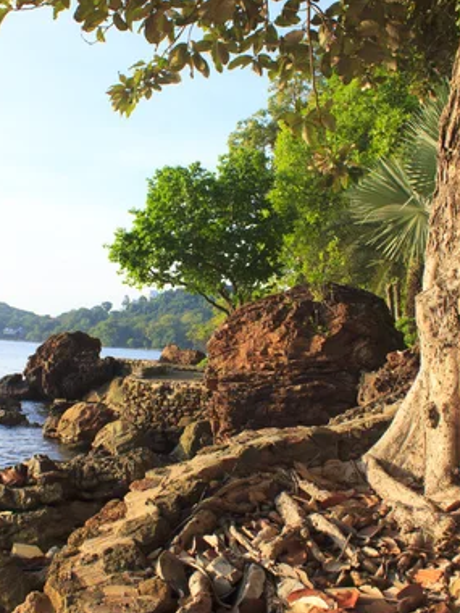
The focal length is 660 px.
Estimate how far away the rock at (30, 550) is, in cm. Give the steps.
Endpoints: (11, 549), (44, 554)
Actual size ≈ 27.1 cm
Size in the image = √((44 − 11)² + (554 − 549)²) = 33 px
Distance from the camera = focal length × actual size ÷ size in the image = 660 × 27.1 ÷ 33 = 542.0 cm
